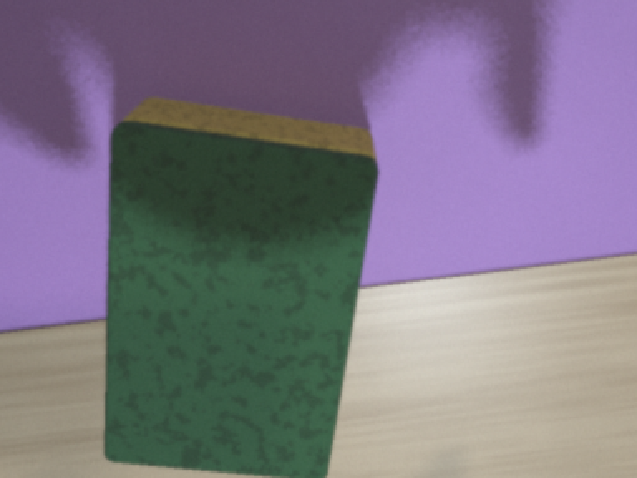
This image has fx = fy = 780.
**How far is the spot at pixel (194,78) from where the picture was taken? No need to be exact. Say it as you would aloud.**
Nineteen centimetres

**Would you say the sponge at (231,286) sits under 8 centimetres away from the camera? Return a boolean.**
False

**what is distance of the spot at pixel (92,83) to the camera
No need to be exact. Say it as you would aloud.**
Nineteen centimetres

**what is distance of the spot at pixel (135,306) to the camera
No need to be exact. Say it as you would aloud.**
Eighteen centimetres

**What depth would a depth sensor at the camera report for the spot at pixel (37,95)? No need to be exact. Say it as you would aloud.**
Nineteen centimetres

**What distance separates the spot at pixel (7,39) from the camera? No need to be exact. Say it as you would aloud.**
Nineteen centimetres

